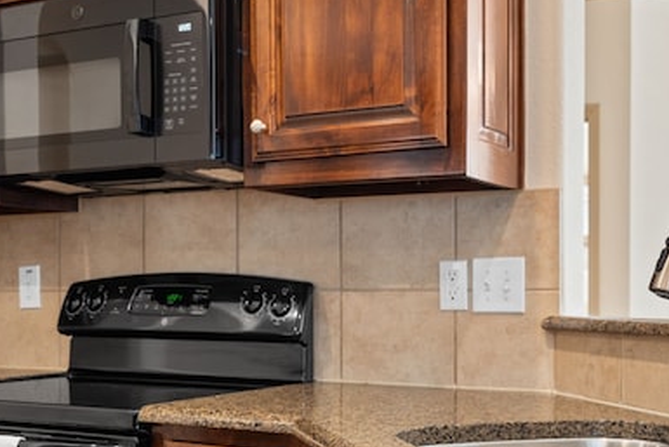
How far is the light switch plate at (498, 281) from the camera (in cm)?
206.8
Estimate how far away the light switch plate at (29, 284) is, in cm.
265.4
